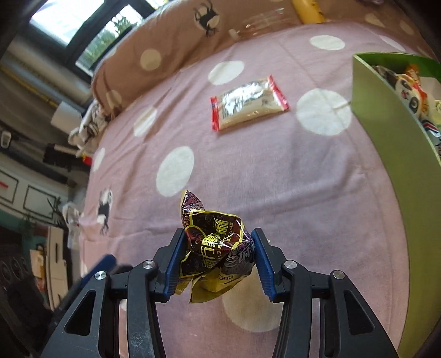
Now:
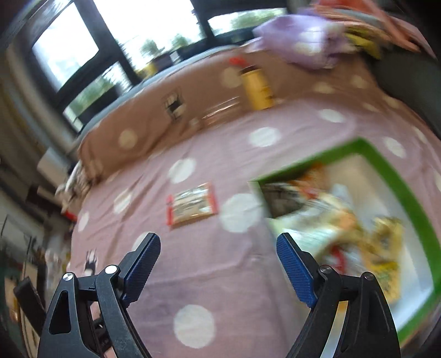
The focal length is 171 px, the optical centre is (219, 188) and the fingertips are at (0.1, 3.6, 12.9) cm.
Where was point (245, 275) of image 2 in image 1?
[347, 203]
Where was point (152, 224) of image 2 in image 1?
[187, 135]
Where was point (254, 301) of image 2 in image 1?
[361, 247]
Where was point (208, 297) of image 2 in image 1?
[289, 242]
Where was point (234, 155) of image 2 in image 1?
[296, 54]
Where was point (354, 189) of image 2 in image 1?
out of view
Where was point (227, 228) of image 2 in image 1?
[310, 129]
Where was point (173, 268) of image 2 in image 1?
[225, 194]
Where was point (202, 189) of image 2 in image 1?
[262, 83]
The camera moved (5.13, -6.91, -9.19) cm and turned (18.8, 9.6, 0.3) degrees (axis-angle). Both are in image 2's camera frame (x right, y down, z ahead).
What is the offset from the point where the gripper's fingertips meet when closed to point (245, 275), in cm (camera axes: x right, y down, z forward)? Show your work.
In image 1: (347, 203)
Lens distortion: too large to triangulate
Estimated depth ≈ 20.6 cm
Right of the camera ≈ 3.5 cm
Down from the camera ≈ 11.7 cm
Offset = (right, down, depth) − fingertips = (3.5, 11.7, 20.6) − (0.1, 3.6, 12.9) = (3.4, 8.1, 7.7) cm
Between the fingers? no
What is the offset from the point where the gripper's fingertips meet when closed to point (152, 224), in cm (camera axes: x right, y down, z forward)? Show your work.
In image 1: (187, 135)
Lens distortion: too large to triangulate
Estimated depth ≈ 32.0 cm
Right of the camera ≈ -13.4 cm
Down from the camera ≈ 7.1 cm
Offset = (right, down, depth) − fingertips = (-13.4, 7.1, 32.0) − (0.1, 3.6, 12.9) = (-13.5, 3.5, 19.1) cm
Between the fingers? no
